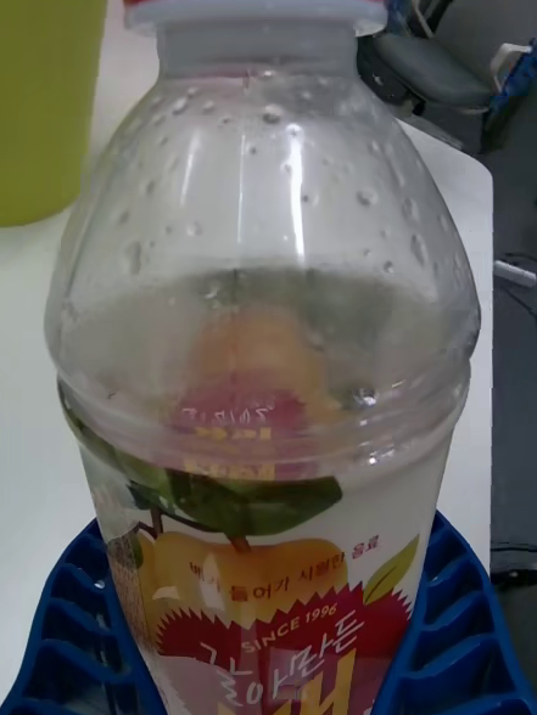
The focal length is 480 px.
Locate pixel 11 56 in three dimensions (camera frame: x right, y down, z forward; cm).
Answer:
(-15.0, -17.6, 27.6)

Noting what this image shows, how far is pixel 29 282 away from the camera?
362 mm

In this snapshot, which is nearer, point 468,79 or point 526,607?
point 526,607

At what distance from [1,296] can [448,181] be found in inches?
22.88

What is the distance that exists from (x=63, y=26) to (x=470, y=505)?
1.406 feet

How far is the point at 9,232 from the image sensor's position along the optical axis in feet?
1.253

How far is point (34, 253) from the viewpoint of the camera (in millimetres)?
378

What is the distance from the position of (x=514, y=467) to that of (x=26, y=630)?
167.5cm

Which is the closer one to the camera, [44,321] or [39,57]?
[39,57]

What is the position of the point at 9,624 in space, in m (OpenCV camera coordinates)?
(-0.131, 0.135, 0.243)

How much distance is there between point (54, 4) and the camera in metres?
0.268

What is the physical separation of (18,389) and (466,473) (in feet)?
1.115

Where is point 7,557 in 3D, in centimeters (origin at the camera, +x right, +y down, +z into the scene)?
(-14.1, 10.8, 25.9)

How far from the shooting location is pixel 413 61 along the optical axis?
189.3cm

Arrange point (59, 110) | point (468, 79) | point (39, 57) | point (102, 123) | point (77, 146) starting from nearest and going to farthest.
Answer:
point (39, 57) → point (59, 110) → point (77, 146) → point (102, 123) → point (468, 79)

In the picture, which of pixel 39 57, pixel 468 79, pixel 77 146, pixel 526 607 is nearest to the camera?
pixel 39 57

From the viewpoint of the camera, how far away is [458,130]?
2576 mm

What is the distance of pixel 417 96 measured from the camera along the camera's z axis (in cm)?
202.6

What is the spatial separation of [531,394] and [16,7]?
1.955 metres

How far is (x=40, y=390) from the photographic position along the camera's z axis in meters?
0.316

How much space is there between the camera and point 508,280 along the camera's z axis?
2163 millimetres

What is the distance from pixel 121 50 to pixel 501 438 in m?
1.604

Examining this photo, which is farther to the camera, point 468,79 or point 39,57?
point 468,79
